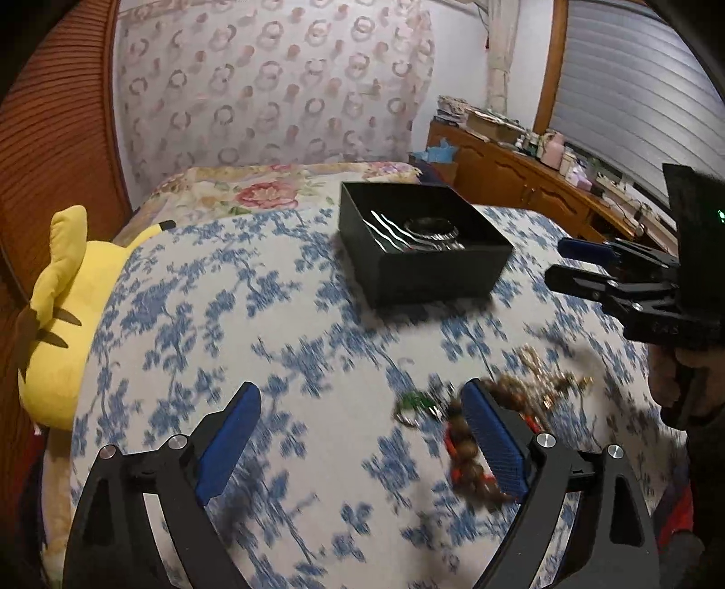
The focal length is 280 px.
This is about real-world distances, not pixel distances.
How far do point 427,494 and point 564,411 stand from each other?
0.434ft

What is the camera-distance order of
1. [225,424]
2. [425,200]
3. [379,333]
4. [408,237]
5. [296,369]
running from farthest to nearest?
[425,200] > [408,237] > [379,333] > [296,369] > [225,424]

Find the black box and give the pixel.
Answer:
[426,244]

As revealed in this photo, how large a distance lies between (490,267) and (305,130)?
199.3 centimetres

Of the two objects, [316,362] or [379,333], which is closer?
[316,362]

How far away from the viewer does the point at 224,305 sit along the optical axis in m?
0.210

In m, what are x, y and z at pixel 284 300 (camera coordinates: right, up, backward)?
(-0.063, 0.007, -0.221)

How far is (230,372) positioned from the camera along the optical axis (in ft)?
0.558

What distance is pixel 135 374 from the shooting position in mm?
153

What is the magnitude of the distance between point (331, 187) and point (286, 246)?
933 millimetres

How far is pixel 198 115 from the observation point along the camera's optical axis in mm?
1309

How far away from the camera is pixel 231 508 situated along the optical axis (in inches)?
4.35

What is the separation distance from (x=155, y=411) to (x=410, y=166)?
1.563m

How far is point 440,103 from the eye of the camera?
1.776 meters

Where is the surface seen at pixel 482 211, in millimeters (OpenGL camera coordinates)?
(188, 151, -389)

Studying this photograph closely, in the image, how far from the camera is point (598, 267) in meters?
0.341

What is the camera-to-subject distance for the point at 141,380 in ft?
0.496

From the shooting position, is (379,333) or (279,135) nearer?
(379,333)
